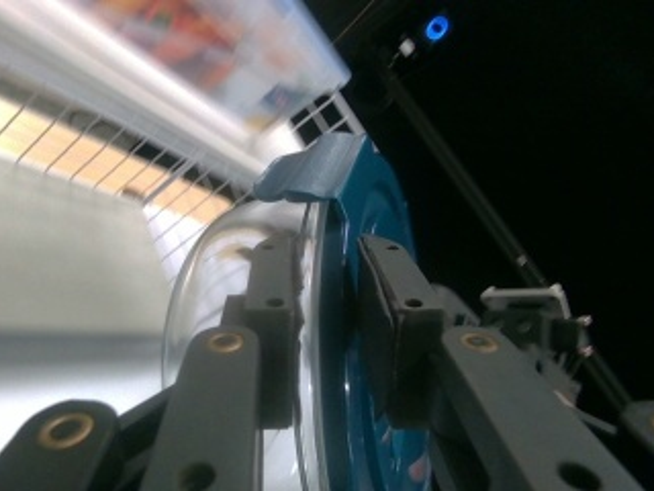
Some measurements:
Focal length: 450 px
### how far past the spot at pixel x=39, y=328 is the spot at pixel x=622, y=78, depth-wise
0.890 m

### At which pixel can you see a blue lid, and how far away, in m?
x=377, y=205, 0.168 m

